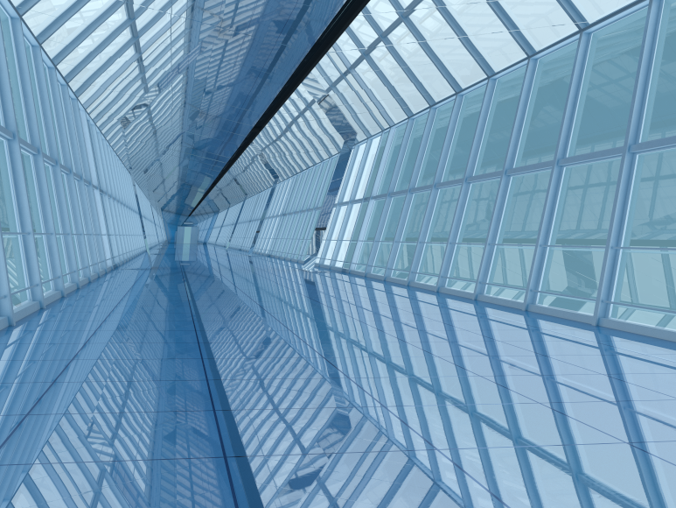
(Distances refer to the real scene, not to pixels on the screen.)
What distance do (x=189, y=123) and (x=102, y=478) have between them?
17.3 meters

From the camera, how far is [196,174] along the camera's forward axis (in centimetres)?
3582

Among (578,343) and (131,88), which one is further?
(131,88)

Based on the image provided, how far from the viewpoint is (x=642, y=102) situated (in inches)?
400

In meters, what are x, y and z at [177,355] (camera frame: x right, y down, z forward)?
(-1.34, 0.79, 6.80)

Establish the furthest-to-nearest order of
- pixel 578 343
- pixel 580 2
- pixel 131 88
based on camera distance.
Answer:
pixel 131 88 → pixel 580 2 → pixel 578 343

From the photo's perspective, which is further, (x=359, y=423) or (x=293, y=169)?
(x=293, y=169)

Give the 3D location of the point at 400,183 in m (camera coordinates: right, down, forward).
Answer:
(3.13, -3.39, 37.69)

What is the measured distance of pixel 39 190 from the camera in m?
12.3

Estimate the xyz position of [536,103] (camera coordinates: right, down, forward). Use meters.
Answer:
(10.12, -7.31, 37.25)

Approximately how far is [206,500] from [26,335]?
207 inches

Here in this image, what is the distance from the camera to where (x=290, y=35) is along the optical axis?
9.86 meters

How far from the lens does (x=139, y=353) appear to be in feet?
22.5

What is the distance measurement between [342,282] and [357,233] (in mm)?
22706

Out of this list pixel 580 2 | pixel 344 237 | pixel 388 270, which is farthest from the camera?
pixel 344 237

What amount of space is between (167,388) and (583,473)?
276 cm

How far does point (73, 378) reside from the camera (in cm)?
563

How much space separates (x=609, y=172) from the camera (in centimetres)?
3792

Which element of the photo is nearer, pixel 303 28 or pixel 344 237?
pixel 303 28

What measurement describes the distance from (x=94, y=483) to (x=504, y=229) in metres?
31.8

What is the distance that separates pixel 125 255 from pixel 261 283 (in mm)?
7098

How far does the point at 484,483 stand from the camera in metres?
3.52

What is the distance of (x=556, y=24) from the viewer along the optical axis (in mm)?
11176
